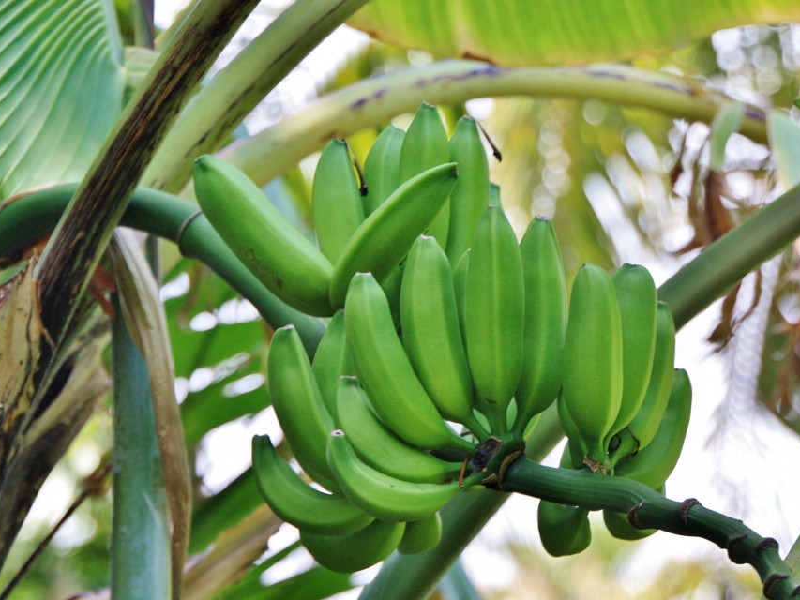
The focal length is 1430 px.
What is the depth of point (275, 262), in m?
0.936
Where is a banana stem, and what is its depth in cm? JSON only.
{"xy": [155, 222], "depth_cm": 103.1}
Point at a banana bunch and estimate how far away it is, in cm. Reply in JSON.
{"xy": [440, 347], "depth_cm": 89.3}
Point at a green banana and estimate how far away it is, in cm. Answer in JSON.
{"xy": [493, 316], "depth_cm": 89.0}
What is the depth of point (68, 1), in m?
1.324
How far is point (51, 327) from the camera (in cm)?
103.4
